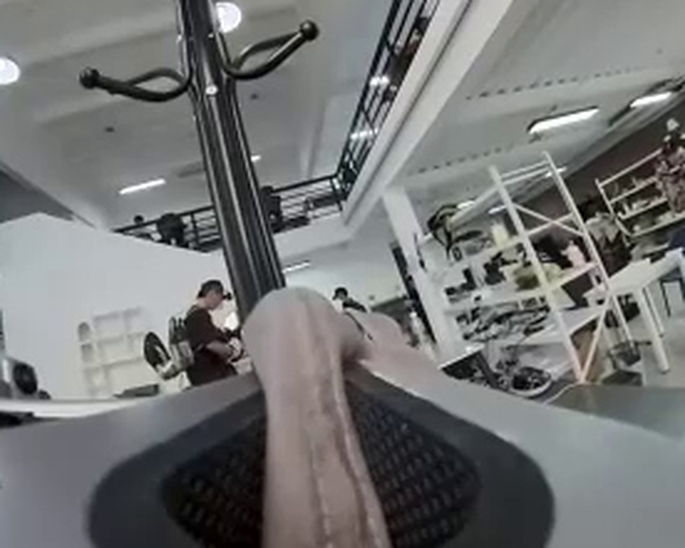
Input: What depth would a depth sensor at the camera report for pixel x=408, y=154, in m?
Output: 3.90m
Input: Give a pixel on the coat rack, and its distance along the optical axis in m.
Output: x=204, y=90, 0.35m
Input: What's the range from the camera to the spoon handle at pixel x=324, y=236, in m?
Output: No spoon handle in view, so I can't say.
